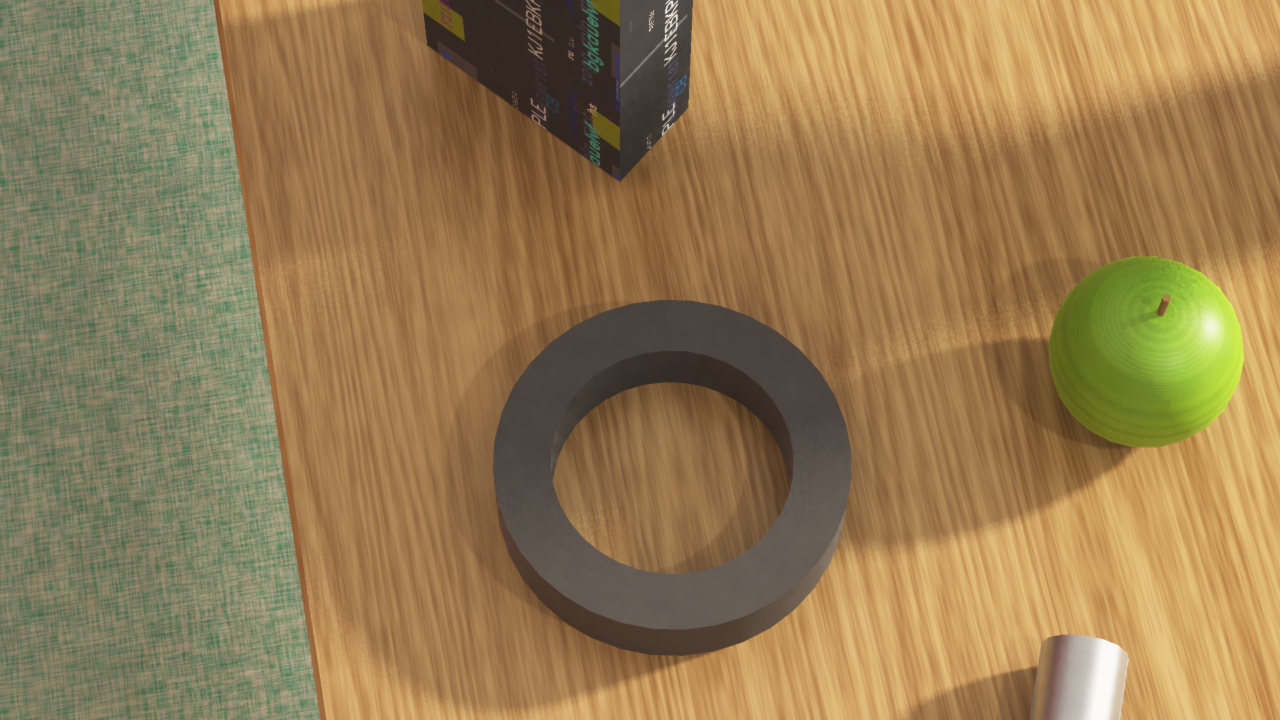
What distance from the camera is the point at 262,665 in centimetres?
160.9

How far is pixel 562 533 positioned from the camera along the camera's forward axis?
0.867 m

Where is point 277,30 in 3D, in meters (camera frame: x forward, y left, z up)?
(0.972, 0.125, 0.114)

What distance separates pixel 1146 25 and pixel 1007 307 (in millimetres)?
122

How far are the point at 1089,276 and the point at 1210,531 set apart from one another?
9.1cm

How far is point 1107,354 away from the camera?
34.05 inches

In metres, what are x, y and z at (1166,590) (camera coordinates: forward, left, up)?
(0.885, -0.166, -0.073)

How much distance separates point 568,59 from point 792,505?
0.161 m

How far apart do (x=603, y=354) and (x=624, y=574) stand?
75 mm

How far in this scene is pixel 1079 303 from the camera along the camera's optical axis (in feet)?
2.878

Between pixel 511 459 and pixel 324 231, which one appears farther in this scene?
pixel 324 231

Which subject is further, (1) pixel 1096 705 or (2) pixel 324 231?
(2) pixel 324 231

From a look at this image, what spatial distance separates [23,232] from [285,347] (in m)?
0.853

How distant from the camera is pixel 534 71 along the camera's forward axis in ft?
3.034

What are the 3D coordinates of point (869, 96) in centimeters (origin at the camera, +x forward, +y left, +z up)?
(96.2, -7.9, 9.0)

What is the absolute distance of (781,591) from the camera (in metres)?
0.859

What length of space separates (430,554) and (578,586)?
0.057 meters

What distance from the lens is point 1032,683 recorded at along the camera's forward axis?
0.872 meters

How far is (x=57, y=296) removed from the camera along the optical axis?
5.608 feet

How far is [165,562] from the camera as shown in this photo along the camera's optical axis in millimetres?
1636
